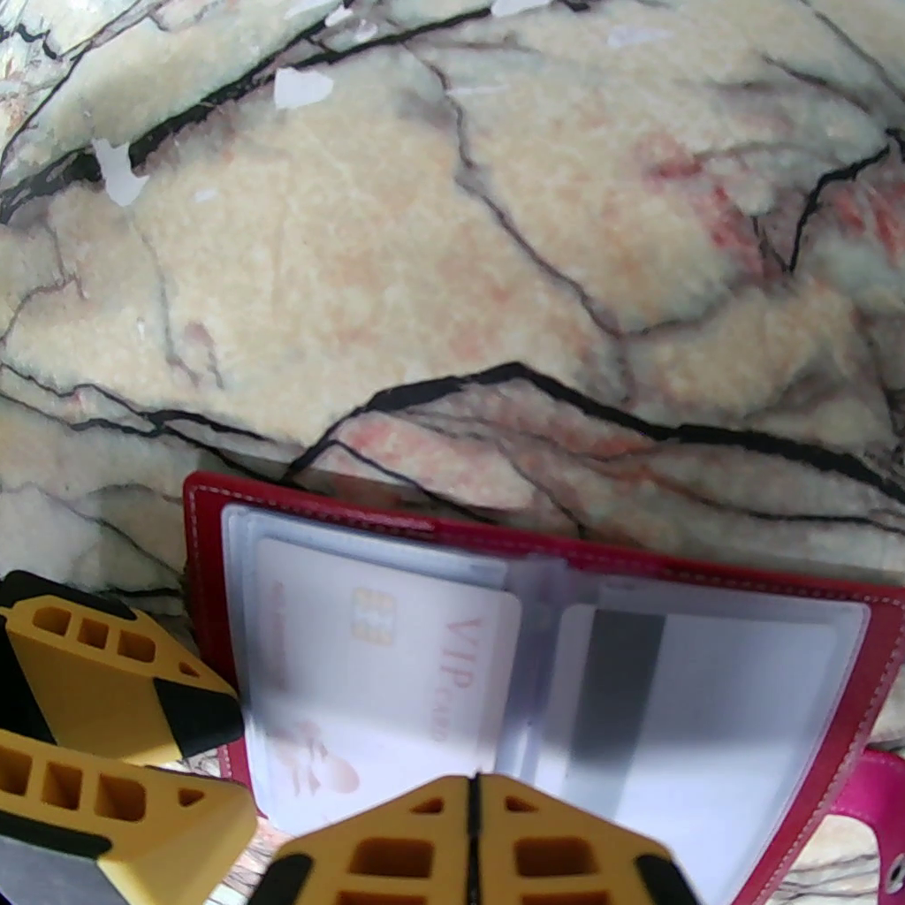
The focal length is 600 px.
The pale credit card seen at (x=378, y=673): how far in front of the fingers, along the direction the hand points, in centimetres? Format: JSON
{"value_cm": 2.2}
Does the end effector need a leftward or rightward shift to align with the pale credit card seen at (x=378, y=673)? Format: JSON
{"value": "left"}
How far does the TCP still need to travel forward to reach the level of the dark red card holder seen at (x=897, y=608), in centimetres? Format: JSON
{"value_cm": 1.0}
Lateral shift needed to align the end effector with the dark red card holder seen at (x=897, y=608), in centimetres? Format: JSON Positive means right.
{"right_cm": 8.0}
